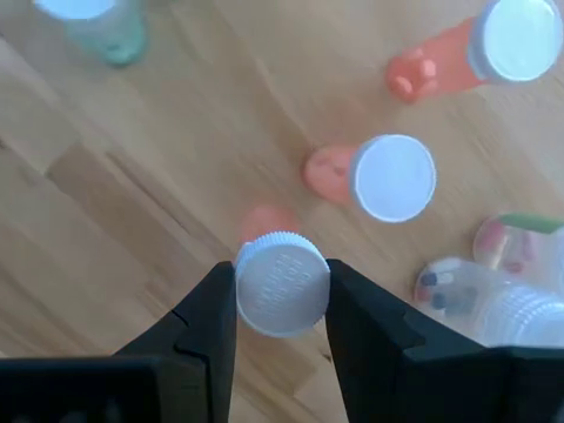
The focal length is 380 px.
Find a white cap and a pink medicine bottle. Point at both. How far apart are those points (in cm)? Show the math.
White cap: pixel (282, 270), depth ~ 9.6 cm
Pink medicine bottle: pixel (499, 48), depth ~ 11.3 cm
Offset across the image ~ 9.2 cm
Depth offset = 11.3 - 9.6 = 1.7 cm
Straight-line distance = sqrt(offset across the image**2 + depth offset**2) = sqrt(9.2**2 + 1.7**2) = 9.4 cm
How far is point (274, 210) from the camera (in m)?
0.173
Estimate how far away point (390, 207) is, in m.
0.112
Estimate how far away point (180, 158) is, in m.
0.164
